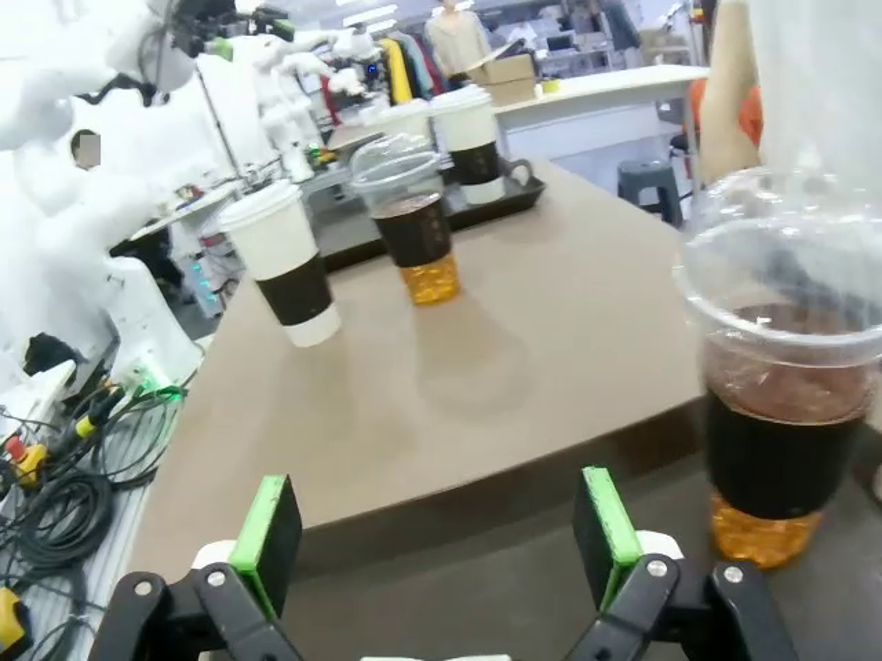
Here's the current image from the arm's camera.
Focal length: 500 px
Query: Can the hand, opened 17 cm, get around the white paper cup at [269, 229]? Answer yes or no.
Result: Yes.
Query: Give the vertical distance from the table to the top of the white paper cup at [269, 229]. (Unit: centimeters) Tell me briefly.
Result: Its top is 16.3 cm up.
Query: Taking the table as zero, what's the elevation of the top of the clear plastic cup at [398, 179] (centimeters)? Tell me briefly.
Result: Its top is 17.0 cm up.
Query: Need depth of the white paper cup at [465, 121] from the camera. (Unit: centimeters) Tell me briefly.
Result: It's 67.2 cm away.
